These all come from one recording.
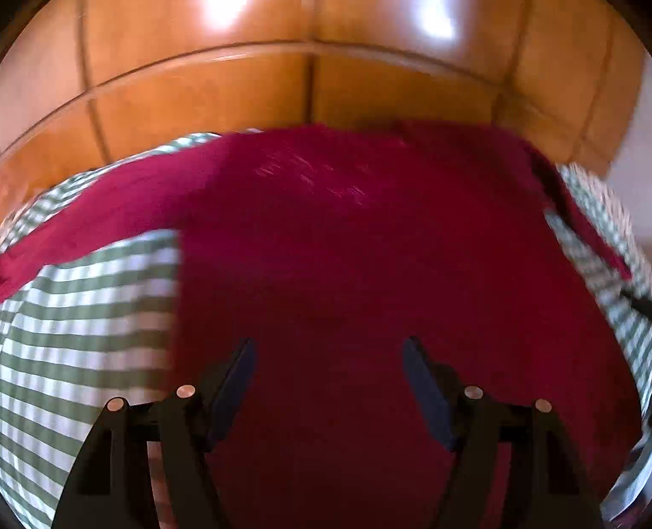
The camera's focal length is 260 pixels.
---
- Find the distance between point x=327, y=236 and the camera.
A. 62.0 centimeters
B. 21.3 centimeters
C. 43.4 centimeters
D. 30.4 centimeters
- B
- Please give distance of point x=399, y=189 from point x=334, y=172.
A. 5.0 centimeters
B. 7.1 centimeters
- B
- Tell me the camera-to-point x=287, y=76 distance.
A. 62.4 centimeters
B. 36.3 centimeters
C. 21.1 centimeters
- B
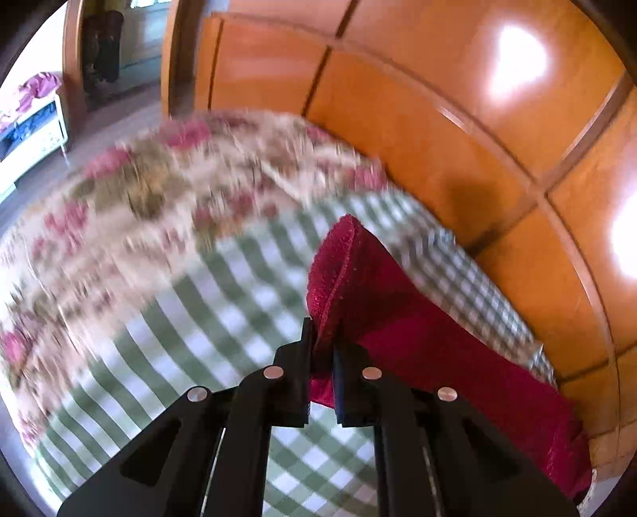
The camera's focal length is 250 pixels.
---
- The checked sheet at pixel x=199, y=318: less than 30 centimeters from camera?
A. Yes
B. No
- A
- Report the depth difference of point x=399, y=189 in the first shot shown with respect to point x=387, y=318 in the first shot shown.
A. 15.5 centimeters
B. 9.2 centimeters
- B
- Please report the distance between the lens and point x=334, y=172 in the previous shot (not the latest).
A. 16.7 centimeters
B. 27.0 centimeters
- B
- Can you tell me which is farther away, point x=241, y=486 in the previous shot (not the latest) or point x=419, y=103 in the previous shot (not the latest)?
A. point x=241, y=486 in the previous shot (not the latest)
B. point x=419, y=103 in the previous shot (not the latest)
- B
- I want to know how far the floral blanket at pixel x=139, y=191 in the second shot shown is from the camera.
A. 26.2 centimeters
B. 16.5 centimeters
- B
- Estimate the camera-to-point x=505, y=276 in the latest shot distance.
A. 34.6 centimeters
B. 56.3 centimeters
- A
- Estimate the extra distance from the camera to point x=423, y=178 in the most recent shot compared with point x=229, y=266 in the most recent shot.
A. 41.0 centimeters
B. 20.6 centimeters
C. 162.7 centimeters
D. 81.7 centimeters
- B
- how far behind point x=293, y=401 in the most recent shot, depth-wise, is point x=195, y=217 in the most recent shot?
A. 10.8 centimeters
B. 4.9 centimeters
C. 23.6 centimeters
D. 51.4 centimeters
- A
